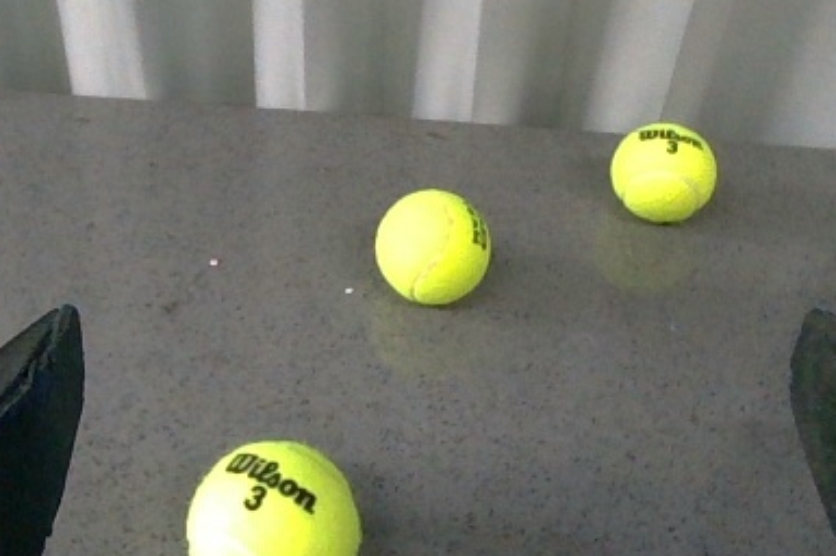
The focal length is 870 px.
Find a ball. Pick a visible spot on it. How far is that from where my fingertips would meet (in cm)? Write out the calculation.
Where the fingertips would meet: pixel (427, 345), depth: about 10.2 cm
Ball: pixel (272, 513), depth: about 32.4 cm
Forward = object depth - fingertip depth = 32.4 - 10.2 = 22.2 cm
Right of the fingertips: about -3.8 cm
Down from the fingertips: about 11.0 cm
Distance = sqrt(forward^2 + right^2 + down^2) = sqrt(22.2^2 + (-3.8)^2 + 11.0^2) = 25.1 cm
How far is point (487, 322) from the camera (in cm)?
51.2
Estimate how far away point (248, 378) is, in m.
0.46
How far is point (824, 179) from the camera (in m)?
0.68
